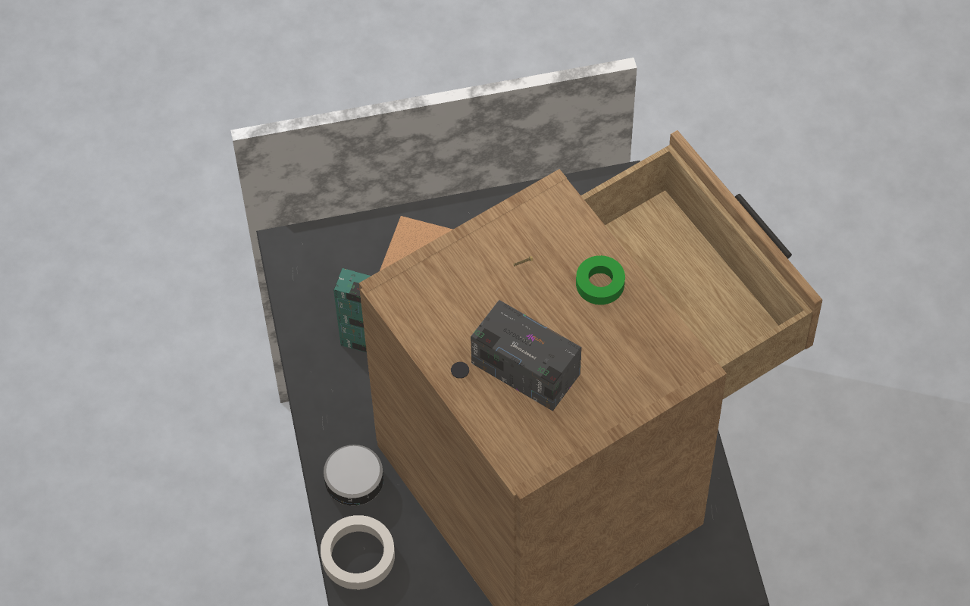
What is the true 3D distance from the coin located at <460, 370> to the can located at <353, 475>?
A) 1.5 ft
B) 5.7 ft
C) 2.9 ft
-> A) 1.5 ft
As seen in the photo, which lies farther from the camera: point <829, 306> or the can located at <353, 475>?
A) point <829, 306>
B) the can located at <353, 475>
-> A) point <829, 306>
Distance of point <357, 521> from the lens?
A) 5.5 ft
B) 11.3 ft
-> B) 11.3 ft
